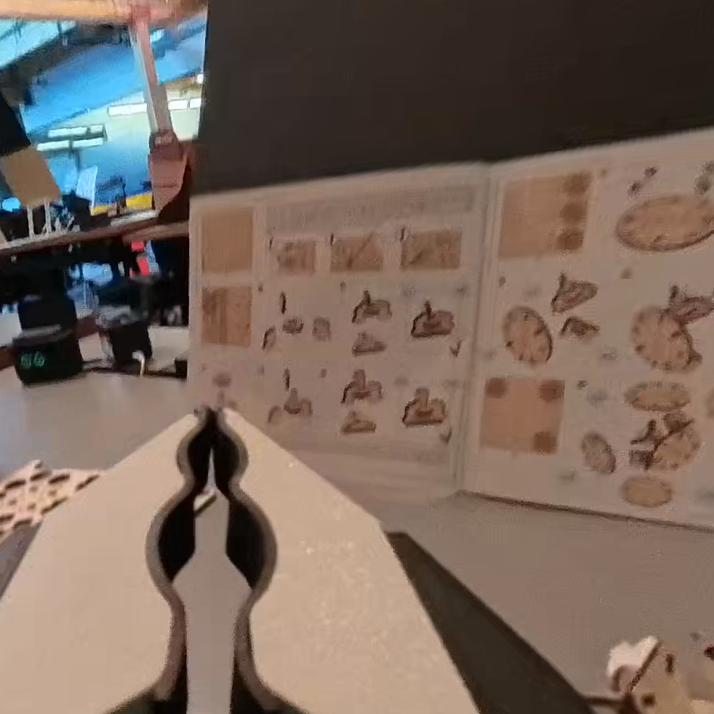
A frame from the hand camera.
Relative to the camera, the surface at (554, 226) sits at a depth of 33.8 cm.
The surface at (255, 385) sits 38.5 cm from the camera.
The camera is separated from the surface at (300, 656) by 7.0 cm.
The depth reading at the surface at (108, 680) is 6.1 cm.
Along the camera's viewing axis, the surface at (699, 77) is 34.1 cm out.
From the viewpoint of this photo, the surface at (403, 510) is 33.7 cm away.
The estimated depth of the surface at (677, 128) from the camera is 34.1 cm.
